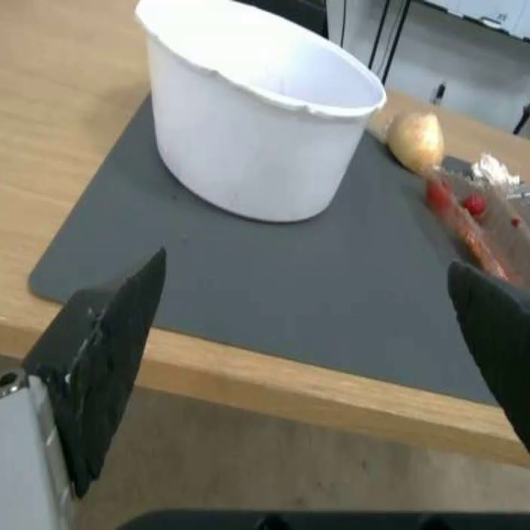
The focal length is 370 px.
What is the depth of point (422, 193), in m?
0.454
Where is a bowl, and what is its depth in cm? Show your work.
Pixel: (255, 129)
Edge pixels: (147, 56), (348, 164)
Span in pixels = sqrt((348 - 147)**2 + (164 - 56)**2) = 228 px
Actual span ~ 17.9 cm
Depth = focal length * actual span / span in pixels = 370 * 17.9 / 228 = 29.0 cm
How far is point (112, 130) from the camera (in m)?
0.358
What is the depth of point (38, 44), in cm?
43.4
